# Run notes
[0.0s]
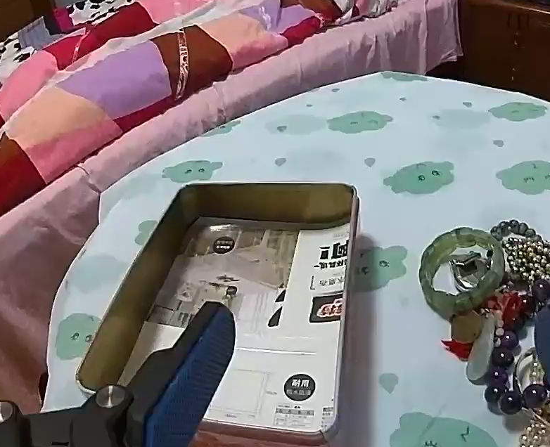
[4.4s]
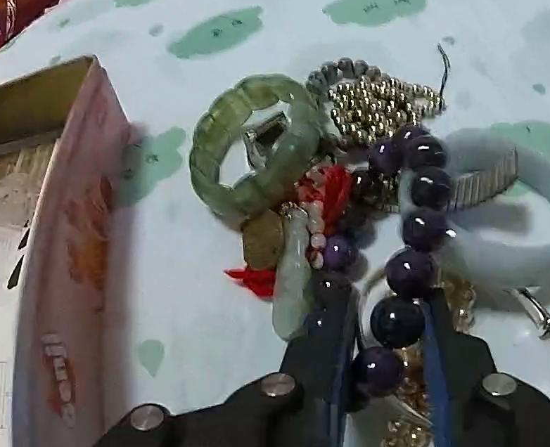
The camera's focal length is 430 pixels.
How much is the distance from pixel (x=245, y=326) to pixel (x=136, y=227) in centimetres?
The distance is about 7.1 cm.
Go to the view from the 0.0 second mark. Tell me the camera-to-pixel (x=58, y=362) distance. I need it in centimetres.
Estimated at 28.9 cm.
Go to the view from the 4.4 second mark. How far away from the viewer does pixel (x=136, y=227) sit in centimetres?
Estimated at 18.6 cm.
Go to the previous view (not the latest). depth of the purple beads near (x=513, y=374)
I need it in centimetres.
It's about 20.9 cm away.
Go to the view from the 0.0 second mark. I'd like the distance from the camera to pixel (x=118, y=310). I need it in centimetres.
I'd say 26.9 cm.
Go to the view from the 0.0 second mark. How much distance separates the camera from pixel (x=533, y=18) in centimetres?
123.8 cm or so.
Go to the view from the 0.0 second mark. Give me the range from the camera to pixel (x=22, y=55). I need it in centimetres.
It's about 142.5 cm away.
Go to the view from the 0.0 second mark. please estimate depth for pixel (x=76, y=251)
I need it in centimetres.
Somewhere near 84.0 cm.
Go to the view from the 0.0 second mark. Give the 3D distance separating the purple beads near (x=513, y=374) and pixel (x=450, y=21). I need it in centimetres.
Estimated: 159.9 cm.
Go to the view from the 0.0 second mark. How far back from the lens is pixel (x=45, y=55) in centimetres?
102.8 cm from the camera.
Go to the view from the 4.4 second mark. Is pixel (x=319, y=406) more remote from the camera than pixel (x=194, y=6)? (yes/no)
no
